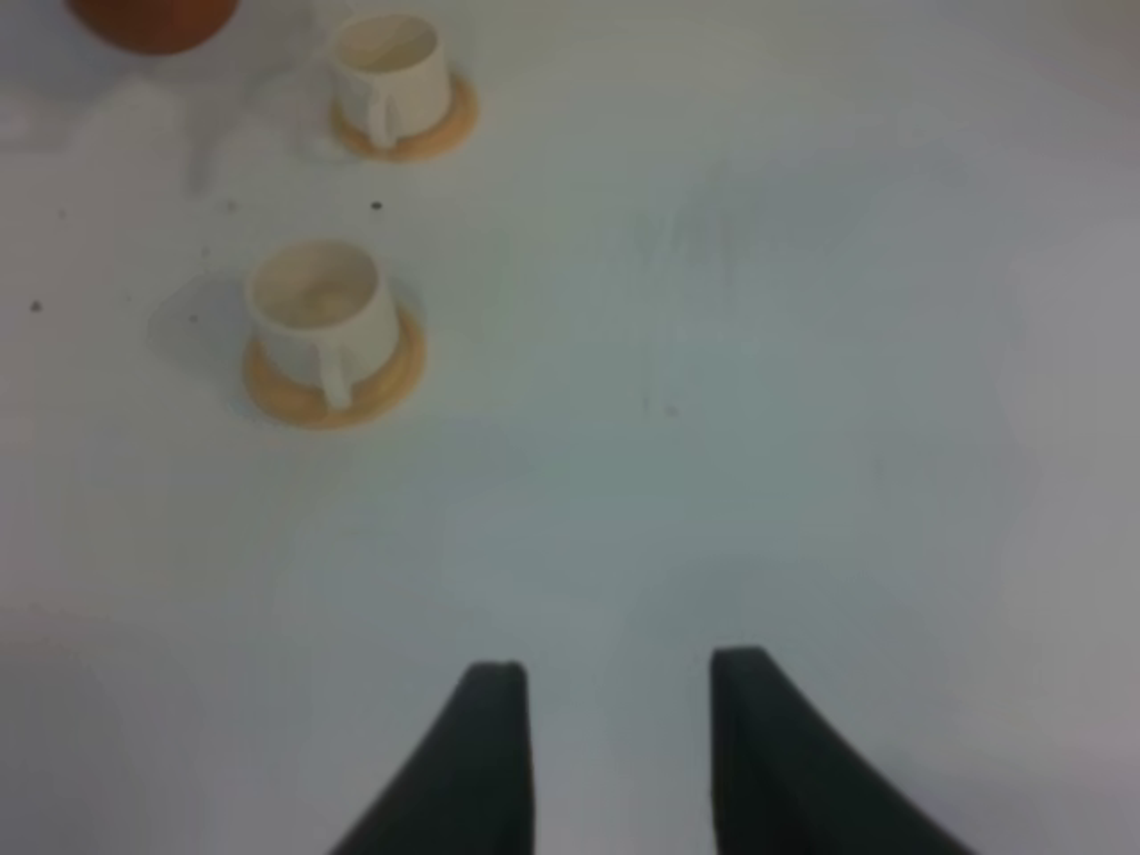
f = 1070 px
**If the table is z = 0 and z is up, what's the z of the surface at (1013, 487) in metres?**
It's 0.000 meters up.

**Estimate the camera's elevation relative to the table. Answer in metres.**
The camera is at 0.370 meters.

